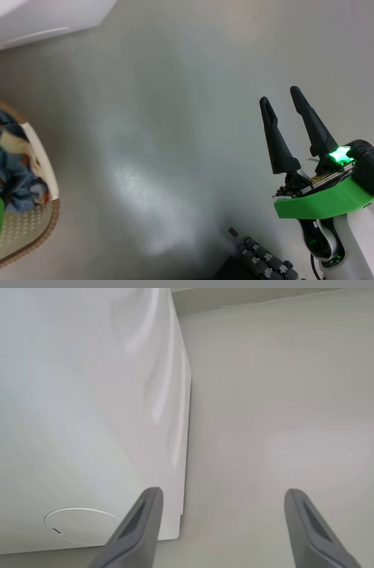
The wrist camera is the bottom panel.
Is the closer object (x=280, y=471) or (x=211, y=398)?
(x=280, y=471)

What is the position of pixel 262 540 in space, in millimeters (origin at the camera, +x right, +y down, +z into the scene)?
(100, 152, 397)

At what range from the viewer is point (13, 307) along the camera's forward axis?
0.193m

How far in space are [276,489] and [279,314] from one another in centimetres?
54.9

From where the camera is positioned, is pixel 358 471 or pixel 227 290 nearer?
pixel 358 471

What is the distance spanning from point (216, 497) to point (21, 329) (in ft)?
1.139

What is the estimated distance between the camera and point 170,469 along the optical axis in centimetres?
42.4

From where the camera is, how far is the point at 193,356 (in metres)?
0.756

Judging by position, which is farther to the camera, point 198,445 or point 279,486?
point 198,445

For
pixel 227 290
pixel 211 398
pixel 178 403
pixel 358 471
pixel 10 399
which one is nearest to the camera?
pixel 10 399

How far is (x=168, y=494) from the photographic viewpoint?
39.6cm

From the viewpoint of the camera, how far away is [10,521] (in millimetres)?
387

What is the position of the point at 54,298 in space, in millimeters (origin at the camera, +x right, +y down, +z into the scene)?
(-85, -84, 209)

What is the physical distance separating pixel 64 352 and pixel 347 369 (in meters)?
0.575

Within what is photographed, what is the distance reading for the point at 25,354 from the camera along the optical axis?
0.708ft

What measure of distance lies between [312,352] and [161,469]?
1.573ft

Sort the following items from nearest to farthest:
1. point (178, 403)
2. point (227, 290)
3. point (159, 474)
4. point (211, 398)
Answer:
point (159, 474) → point (178, 403) → point (211, 398) → point (227, 290)

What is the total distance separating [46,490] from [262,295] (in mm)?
775

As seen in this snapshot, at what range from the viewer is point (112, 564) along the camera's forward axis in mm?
72

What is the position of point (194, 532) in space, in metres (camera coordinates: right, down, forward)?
(0.010, 0.150, 0.433)

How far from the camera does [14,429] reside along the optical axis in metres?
0.270

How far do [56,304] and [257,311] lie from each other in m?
0.734

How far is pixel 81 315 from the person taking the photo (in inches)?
9.53
